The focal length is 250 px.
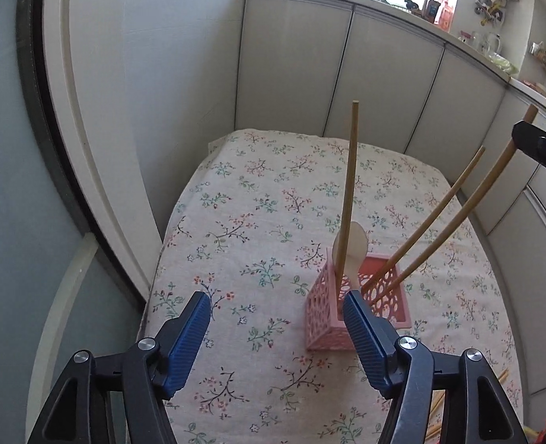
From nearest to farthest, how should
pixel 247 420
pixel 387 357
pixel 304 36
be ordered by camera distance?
1. pixel 387 357
2. pixel 247 420
3. pixel 304 36

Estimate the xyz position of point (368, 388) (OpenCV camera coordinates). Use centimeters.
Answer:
(10.9, 19.1, 21.9)

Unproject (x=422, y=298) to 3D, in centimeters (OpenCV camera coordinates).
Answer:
(22.6, 11.5, 30.9)

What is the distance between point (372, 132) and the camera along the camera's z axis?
98.4 centimetres

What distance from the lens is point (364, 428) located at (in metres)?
0.185

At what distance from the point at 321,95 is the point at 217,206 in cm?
78.5

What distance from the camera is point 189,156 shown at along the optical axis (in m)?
0.651

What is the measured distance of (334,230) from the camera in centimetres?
38.8

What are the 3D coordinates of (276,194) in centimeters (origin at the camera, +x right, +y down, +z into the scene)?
(0.6, -4.8, 42.4)

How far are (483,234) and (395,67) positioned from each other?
0.850 m

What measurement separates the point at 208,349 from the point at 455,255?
0.458 metres

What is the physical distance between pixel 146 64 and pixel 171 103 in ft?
0.471

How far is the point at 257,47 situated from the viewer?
792 millimetres

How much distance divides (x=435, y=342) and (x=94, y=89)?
18.26 inches

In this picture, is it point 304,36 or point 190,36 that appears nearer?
point 190,36

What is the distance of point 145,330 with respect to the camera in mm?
232

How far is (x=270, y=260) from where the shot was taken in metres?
0.326

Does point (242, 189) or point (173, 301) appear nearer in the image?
point (173, 301)

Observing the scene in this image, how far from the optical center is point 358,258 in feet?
0.692

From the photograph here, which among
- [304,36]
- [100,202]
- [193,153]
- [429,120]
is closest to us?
[100,202]

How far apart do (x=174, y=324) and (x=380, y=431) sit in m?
0.271

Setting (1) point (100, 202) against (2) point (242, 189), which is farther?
(2) point (242, 189)

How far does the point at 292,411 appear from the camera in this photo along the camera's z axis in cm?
19.9
